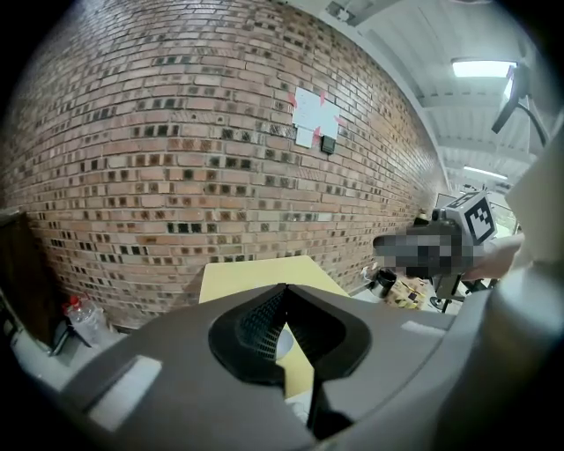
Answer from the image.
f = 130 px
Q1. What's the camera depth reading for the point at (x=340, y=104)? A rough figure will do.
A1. 615 mm

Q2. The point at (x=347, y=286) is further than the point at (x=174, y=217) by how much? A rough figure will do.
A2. 793 mm

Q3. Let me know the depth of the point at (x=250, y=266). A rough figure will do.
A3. 664 mm

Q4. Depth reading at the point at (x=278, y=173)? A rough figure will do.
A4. 625 mm

